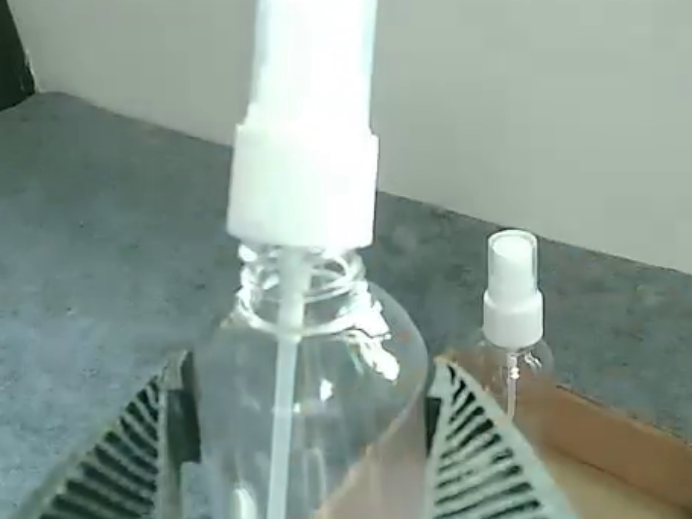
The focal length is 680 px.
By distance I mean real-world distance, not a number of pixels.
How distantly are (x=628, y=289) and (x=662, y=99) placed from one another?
118 mm

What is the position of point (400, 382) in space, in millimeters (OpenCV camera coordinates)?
(9, 20, 109)

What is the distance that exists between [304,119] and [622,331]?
0.364 meters

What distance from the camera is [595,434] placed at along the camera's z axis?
33.0 centimetres

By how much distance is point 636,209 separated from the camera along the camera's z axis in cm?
43.6

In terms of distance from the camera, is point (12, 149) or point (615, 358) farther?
point (12, 149)

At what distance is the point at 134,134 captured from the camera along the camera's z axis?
2.048 feet

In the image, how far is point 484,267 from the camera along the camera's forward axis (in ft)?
1.509

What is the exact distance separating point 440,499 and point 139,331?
36.6 centimetres

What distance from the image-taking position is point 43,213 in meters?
0.536

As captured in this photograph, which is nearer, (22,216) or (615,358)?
(615,358)

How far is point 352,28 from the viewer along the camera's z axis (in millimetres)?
95

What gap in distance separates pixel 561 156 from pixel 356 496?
0.367 metres

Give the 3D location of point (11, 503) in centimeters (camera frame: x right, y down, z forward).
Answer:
(-16.8, 12.2, 34.4)

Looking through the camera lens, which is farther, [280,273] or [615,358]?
[615,358]

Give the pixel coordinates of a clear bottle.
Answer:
[304,413]

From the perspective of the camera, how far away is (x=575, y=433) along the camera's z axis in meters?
0.336

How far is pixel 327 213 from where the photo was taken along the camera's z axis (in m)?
0.095
